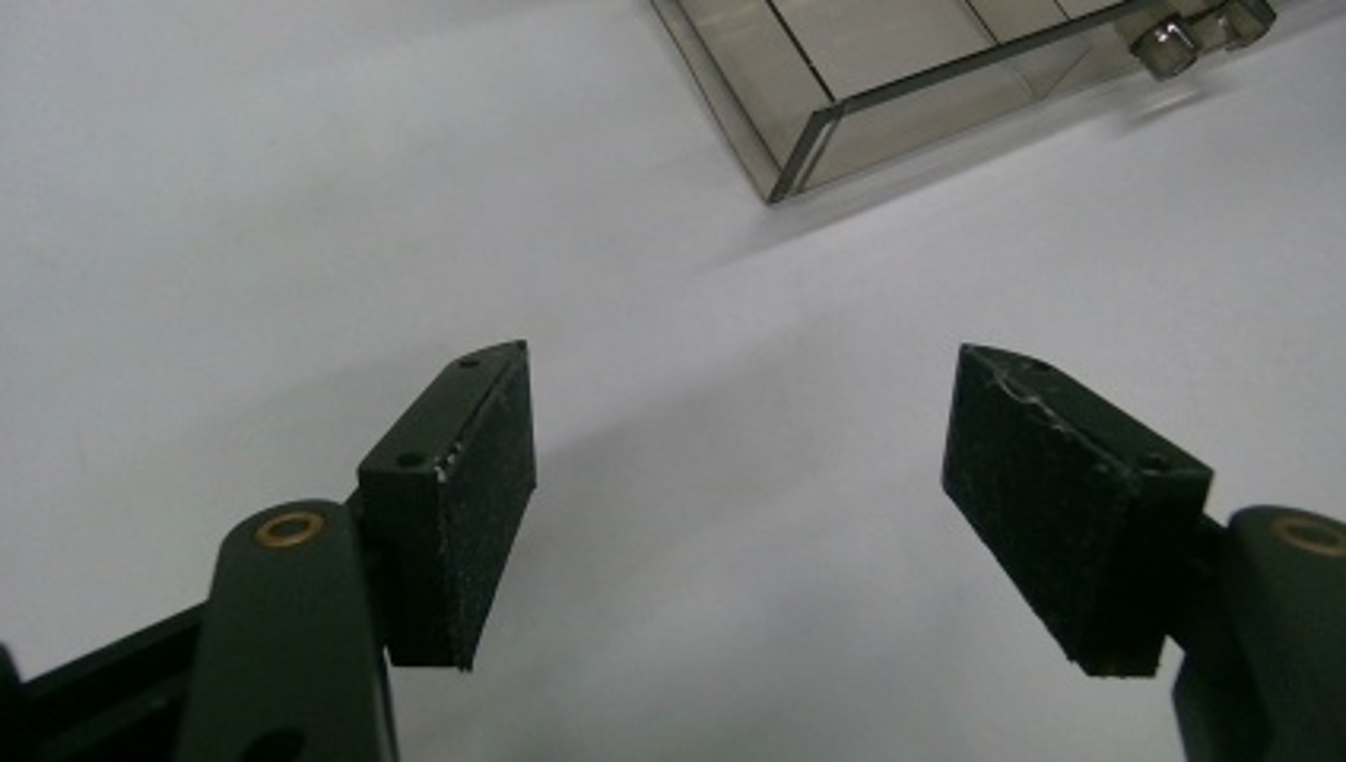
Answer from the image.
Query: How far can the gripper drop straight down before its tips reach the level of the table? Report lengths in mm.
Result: Roughly 21 mm.
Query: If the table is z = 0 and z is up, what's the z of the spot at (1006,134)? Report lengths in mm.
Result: Roughly 0 mm.
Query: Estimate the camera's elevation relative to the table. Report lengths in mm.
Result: Roughly 125 mm.
